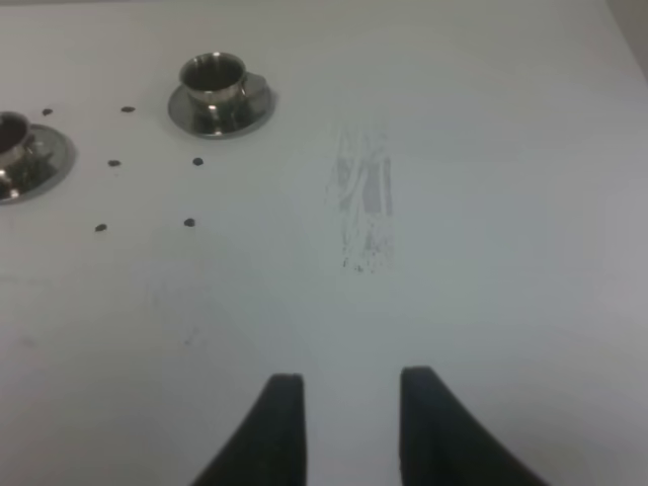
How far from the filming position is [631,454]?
0.097 m

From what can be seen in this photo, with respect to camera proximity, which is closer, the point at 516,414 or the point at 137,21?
the point at 516,414

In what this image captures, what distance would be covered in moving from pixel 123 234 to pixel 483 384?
28.6cm

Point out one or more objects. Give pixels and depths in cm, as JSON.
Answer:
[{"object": "cup", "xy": [214, 79], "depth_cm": 55.4}]

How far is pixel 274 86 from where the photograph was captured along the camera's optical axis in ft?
1.930

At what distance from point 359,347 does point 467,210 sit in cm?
14.9

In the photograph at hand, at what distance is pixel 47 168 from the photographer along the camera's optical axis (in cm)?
51.1

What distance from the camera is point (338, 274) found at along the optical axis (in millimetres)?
435

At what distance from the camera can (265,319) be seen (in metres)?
0.414

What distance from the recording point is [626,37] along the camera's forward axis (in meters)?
0.614

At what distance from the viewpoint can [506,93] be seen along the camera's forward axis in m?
0.564

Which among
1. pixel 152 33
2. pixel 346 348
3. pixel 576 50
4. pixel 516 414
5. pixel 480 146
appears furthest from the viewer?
pixel 152 33

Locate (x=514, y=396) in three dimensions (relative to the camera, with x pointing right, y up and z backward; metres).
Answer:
(0.116, -0.090, -0.371)

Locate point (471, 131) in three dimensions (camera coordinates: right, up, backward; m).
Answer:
(0.130, 0.101, -0.532)

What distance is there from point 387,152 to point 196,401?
26.1 cm

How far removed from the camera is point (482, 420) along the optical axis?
0.362 m

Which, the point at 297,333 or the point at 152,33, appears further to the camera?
the point at 152,33

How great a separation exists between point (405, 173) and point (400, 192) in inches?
0.89
